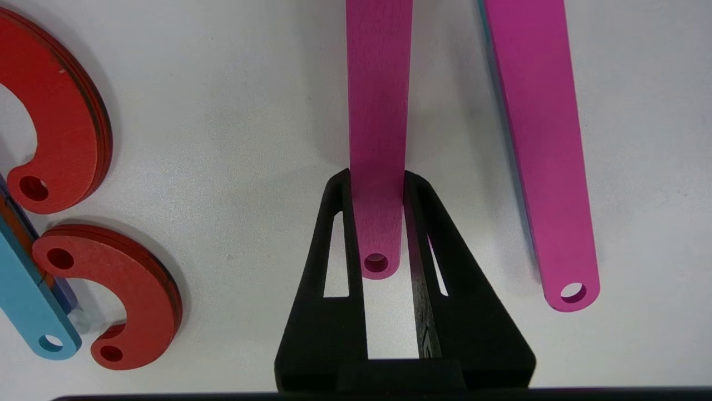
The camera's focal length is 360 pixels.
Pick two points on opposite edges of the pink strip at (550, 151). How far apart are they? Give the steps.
Real size ≈ 2.1 cm
Opposite edges: (516, 158), (581, 145)
Apparent size = sqrt((581 - 516)^2 + (158 - 145)^2) = 66 px
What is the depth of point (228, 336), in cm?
16.3
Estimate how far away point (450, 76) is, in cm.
11.7
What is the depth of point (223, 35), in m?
0.114
